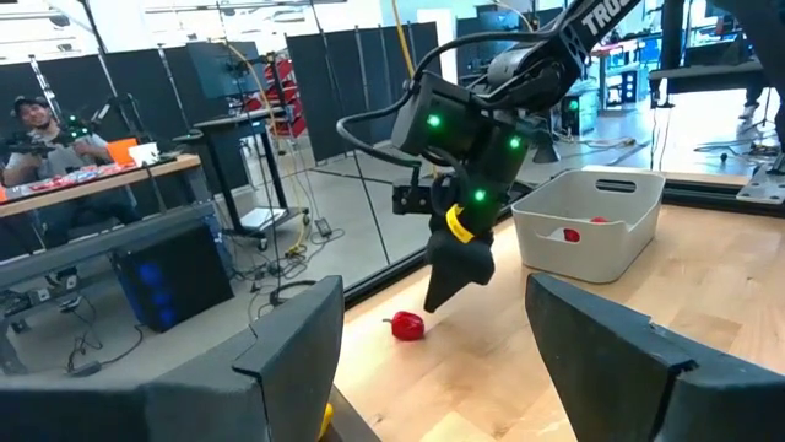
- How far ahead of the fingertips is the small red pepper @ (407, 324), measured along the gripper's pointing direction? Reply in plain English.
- The forward distance from the fingertips along the gripper's axis to the small red pepper @ (407, 324) is 0.277 m.
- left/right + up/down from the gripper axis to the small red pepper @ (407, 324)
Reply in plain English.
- Aligning the claw with the small red pepper @ (407, 324) in the gripper's frame takes 0.002 m to the right and 0.196 m down.
